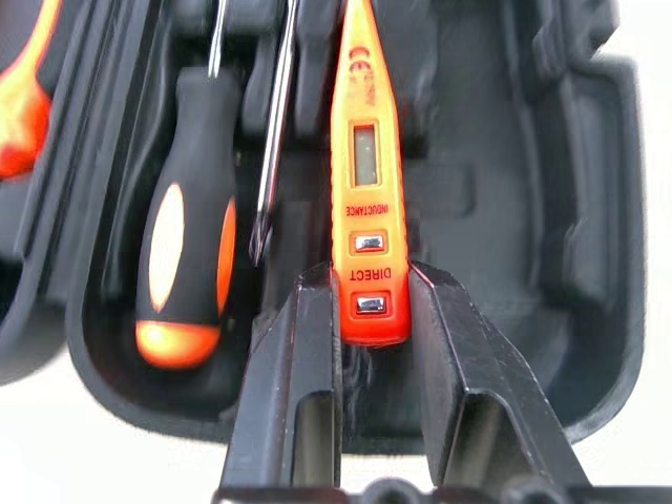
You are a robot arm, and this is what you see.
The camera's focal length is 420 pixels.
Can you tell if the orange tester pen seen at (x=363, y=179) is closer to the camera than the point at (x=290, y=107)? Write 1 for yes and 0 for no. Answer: 1
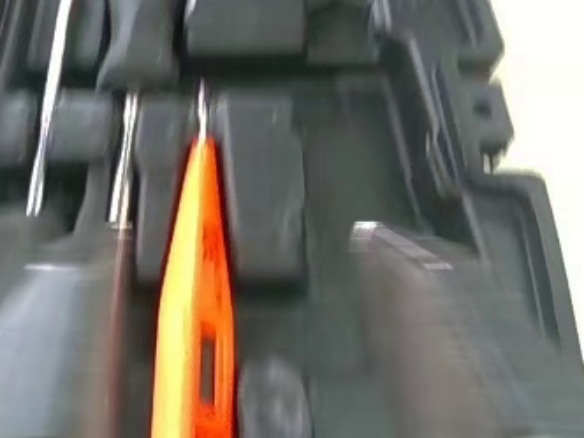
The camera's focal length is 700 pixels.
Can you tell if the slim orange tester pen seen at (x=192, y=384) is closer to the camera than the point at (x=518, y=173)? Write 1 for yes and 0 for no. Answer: 1
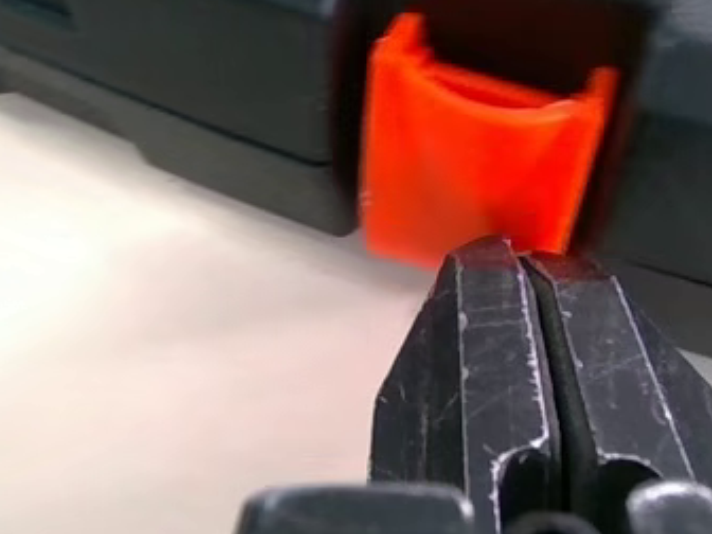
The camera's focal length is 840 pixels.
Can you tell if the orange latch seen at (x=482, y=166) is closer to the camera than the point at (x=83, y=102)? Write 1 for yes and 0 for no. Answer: 1
